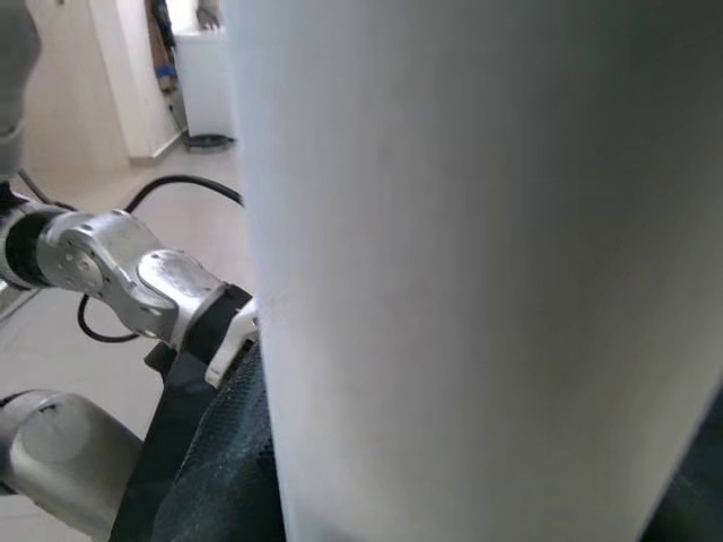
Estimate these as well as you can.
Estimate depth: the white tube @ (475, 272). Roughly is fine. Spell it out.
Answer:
forty-eight millimetres
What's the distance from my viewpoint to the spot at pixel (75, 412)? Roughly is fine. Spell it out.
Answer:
three hundred seventy-two millimetres
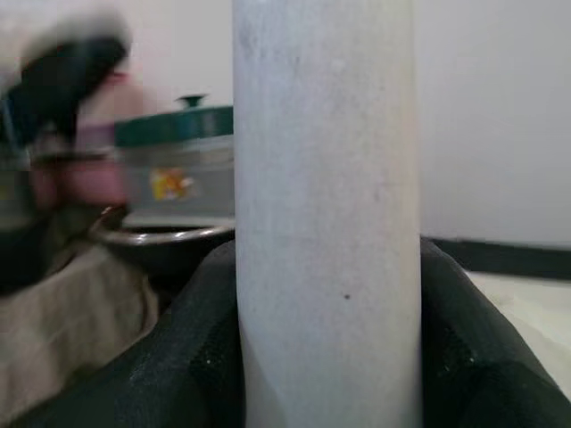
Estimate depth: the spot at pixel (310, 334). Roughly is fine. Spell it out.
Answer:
fifty-seven millimetres
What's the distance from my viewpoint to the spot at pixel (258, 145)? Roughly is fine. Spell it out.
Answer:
sixty millimetres
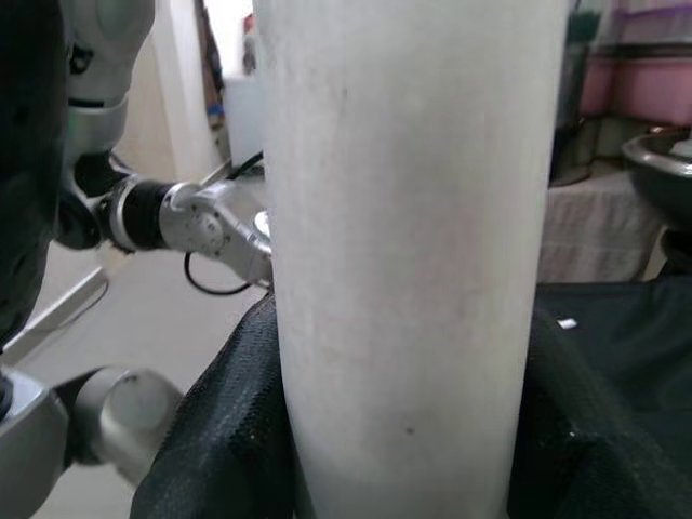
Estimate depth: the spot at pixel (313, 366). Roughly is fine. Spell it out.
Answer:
fifty-six millimetres
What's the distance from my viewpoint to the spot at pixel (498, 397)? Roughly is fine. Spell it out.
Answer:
fifty-seven millimetres
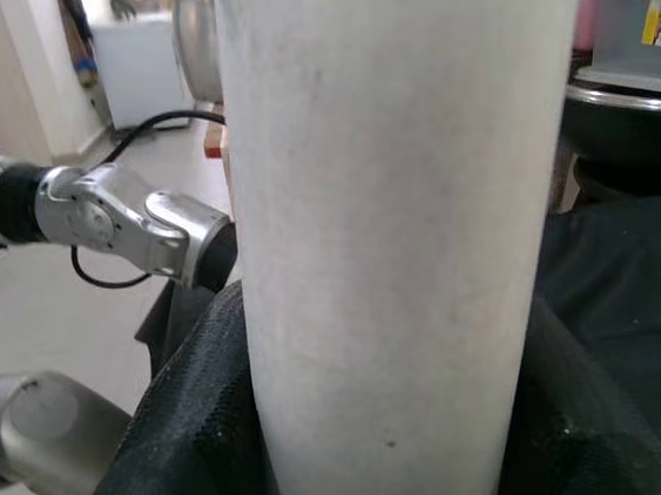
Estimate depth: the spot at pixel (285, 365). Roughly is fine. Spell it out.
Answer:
fifty-six millimetres
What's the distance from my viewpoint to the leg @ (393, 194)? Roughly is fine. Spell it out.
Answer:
fifty-one millimetres
